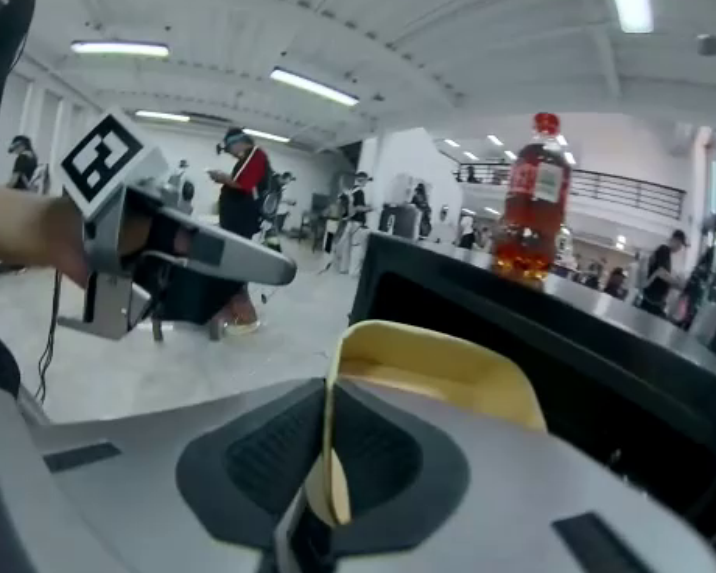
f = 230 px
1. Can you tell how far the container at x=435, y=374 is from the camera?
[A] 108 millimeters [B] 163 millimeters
B
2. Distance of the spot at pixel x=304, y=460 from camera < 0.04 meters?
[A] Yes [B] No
B
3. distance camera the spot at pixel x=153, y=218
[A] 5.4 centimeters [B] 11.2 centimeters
B
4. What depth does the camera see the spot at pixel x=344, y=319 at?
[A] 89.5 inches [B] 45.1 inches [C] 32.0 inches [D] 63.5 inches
A
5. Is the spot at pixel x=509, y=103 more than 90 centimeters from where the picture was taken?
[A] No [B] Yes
B
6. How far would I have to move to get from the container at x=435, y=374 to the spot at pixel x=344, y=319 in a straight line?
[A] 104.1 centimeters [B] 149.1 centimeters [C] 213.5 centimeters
C
